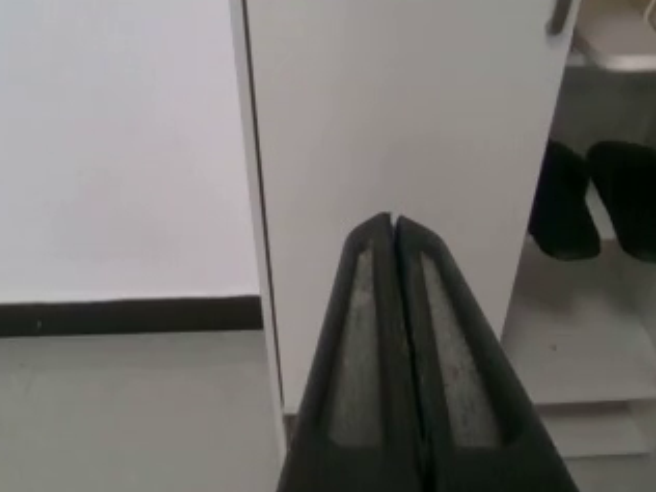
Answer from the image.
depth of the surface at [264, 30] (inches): 22.4
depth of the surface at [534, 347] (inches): 40.0
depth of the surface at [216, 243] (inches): 44.5
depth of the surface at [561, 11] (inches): 22.2
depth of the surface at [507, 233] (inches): 28.8
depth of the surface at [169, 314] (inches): 47.7
